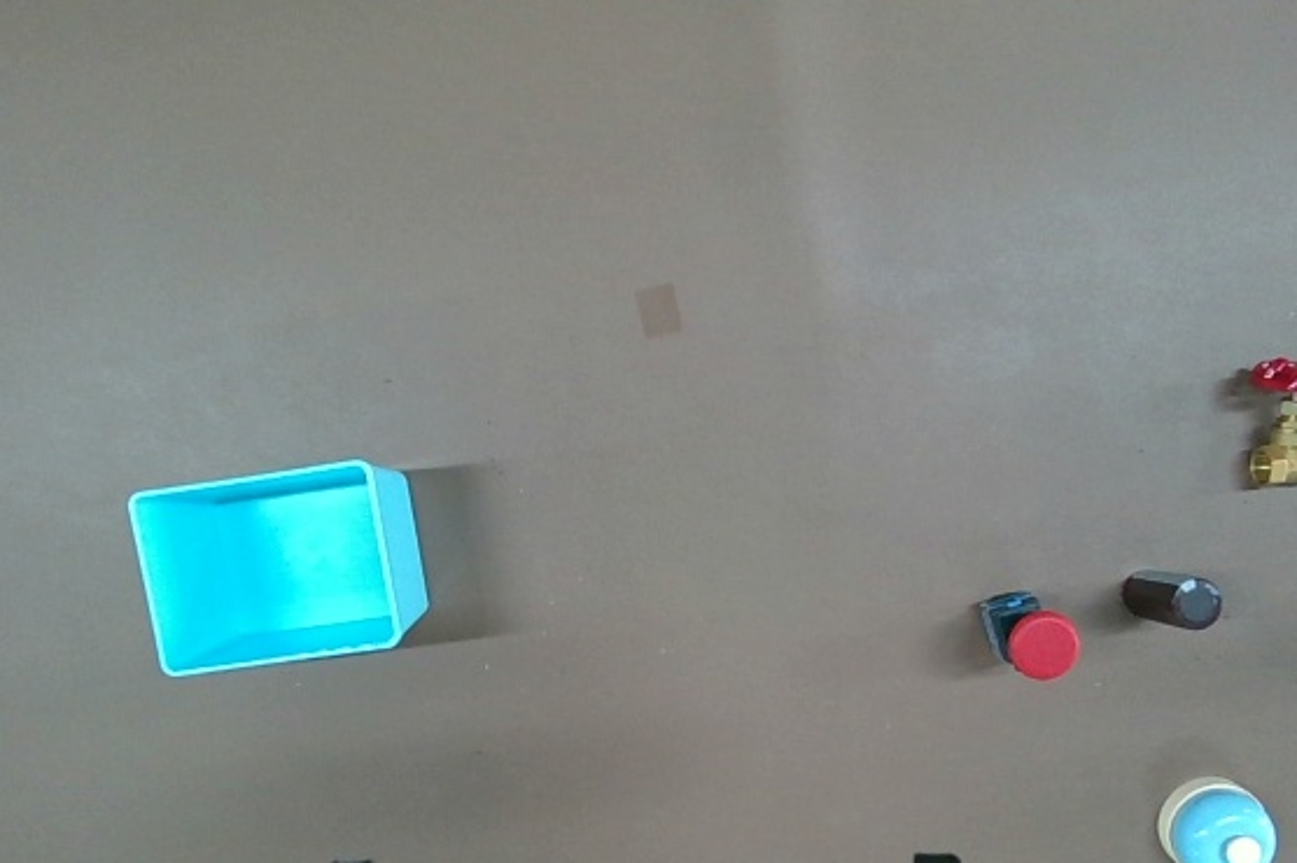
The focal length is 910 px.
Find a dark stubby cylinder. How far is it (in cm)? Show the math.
Position in the image: (1158, 595)
Edge pixels: (1123, 585), (1218, 609)
Apparent size = sqrt((1218 - 1123)^2 + (609 - 585)^2) = 98 px
Real size ≈ 6.0 cm
Distance from the camera = focal length * real size / apparent size = 910 * 6.0 / 98 = 55.7 cm
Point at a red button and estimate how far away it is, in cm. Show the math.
Position in the image: (1043, 637)
Edge pixels: (1019, 669), (1069, 620)
Apparent size = sqrt((1069 - 1019)^2 + (669 - 620)^2) = 70 px
Real size ≈ 3.8 cm
Distance from the camera = focal length * real size / apparent size = 910 * 3.8 / 70 = 49.4 cm
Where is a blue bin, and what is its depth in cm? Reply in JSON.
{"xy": [271, 567], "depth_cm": 58.5}
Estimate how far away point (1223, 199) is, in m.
0.538
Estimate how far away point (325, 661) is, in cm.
59.0
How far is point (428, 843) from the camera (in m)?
0.599
